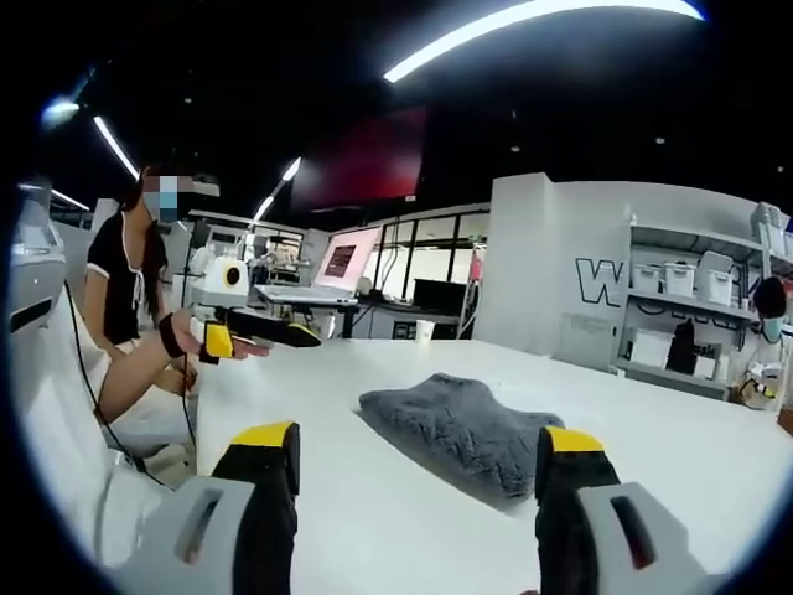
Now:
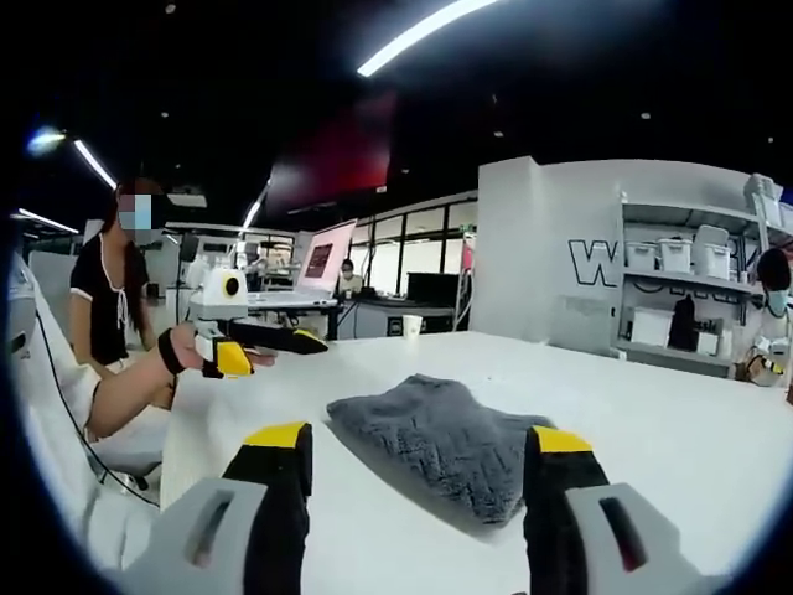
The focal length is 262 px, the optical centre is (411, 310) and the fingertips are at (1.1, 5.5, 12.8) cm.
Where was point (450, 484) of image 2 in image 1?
[482, 462]
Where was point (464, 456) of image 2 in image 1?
[494, 440]
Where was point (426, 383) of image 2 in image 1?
[449, 381]
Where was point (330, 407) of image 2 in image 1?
[362, 398]
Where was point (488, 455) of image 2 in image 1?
[514, 441]
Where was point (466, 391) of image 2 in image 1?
[487, 390]
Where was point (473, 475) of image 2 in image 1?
[502, 455]
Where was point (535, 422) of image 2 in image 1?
[549, 421]
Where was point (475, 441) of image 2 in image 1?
[502, 429]
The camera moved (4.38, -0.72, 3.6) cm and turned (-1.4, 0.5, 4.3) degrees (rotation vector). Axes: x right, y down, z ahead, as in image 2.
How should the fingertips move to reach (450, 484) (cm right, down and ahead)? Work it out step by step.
Same point in image 1: (482, 462)
Lens distortion: too large to triangulate
Depth by eye ≈ 17.5 cm
Right of the camera ≈ 3.1 cm
Down from the camera ≈ 13.9 cm
Offset = (right, down, depth) - fingertips = (3.1, 13.9, 17.5) - (1.1, 5.5, 12.8) = (2.0, 8.4, 4.7) cm
Between the fingers? no
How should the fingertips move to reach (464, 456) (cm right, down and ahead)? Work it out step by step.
Same point in image 1: (494, 440)
Lens distortion: too large to triangulate
Depth by eye ≈ 19.5 cm
Right of the camera ≈ 4.5 cm
Down from the camera ≈ 12.4 cm
Offset = (right, down, depth) - fingertips = (4.5, 12.4, 19.5) - (1.1, 5.5, 12.8) = (3.4, 6.9, 6.7) cm
Between the fingers? no
